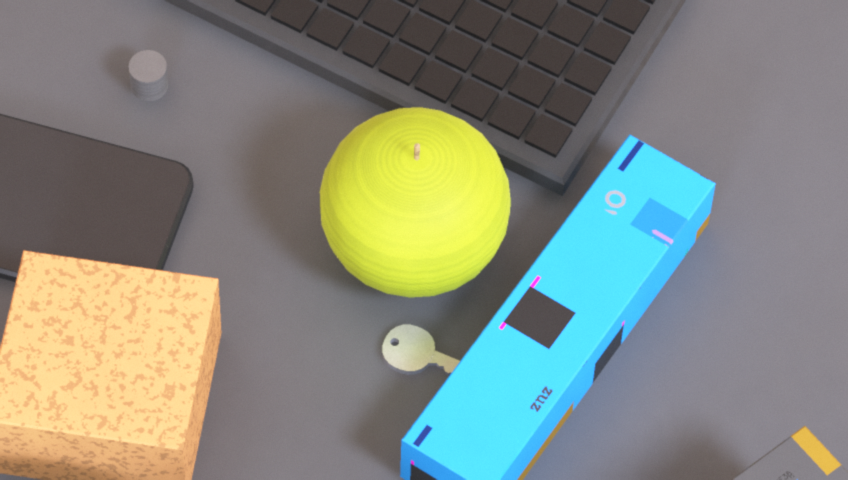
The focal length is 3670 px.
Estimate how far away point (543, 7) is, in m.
1.691
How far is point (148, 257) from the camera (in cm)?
163.3
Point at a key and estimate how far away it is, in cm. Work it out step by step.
Pixel: (414, 351)
Endpoints: (402, 372), (432, 339)
Apparent size = sqrt((432 - 402)^2 + (372 - 339)^2) = 45 px
Real size: about 2.1 cm
Distance = focal length * real size / apparent size = 3670 * 2.1 / 45 = 171.3 cm
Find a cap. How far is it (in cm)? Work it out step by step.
Pixel: (148, 75)
Endpoints: (148, 50), (148, 100)
Apparent size = 100 - 50 = 50 px
Real size: about 2.3 cm
Distance = focal length * real size / apparent size = 3670 * 2.3 / 50 = 168.8 cm
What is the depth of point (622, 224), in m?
1.612
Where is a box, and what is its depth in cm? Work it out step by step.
Pixel: (561, 321)
Endpoints: (510, 294), (605, 365)
Apparent size = sqrt((605 - 510)^2 + (365 - 294)^2) = 119 px
Real size: about 5.4 cm
Distance = focal length * real size / apparent size = 3670 * 5.4 / 119 = 166.5 cm
